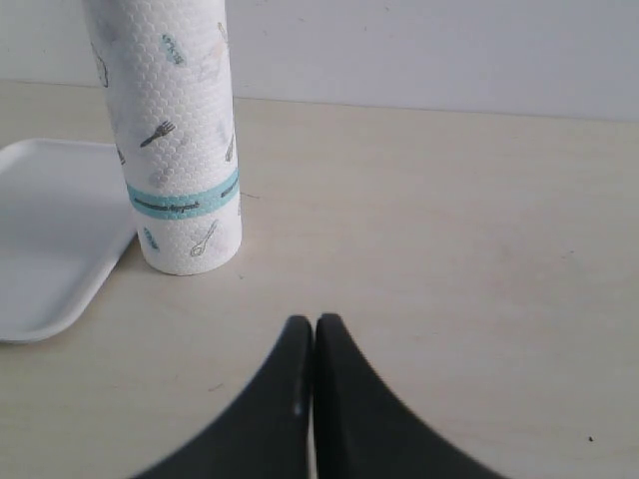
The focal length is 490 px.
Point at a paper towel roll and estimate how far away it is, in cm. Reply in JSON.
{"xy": [161, 50], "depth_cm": 28.0}
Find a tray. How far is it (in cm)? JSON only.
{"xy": [67, 229], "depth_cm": 43.1}
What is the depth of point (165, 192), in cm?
34.0
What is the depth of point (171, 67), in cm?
28.8
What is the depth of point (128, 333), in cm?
33.7
